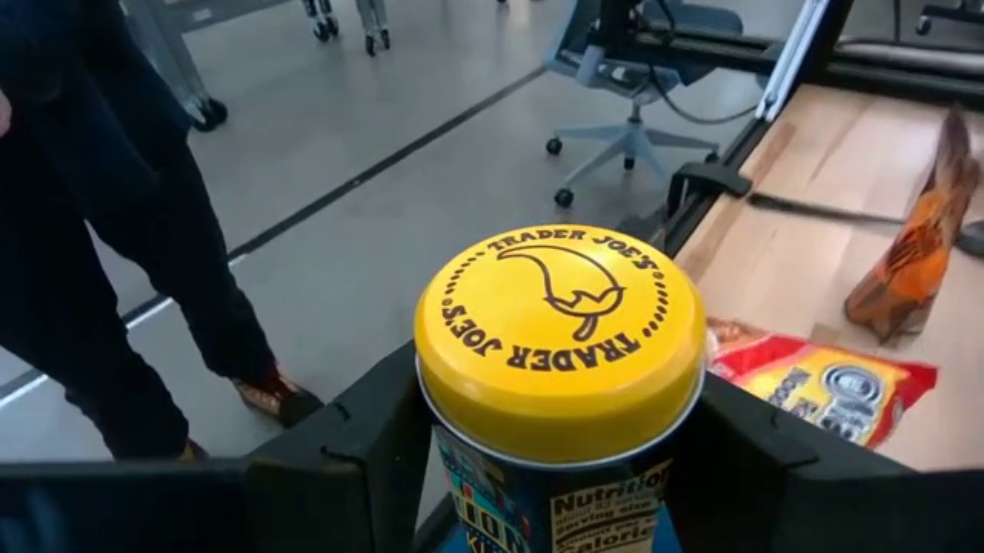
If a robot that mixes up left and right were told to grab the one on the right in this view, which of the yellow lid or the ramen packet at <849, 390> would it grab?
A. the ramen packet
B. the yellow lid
B
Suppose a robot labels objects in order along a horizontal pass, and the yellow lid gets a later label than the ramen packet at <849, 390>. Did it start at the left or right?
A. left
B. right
B
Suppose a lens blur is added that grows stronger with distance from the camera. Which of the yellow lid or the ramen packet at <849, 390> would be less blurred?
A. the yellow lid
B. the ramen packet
A
